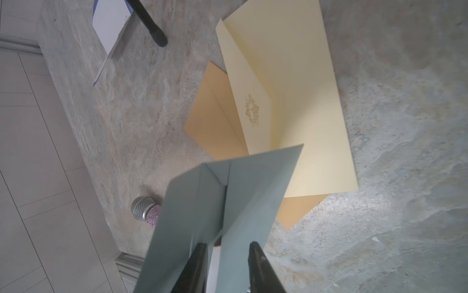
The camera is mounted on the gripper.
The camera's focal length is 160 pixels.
what's the side-to-side gap from the fingers to the glittery pink microphone @ (145, 209) Answer: 0.175 meters left
What's the approach-axis offset to the glittery pink microphone @ (145, 209) from the fingertips? Answer: 0.201 meters
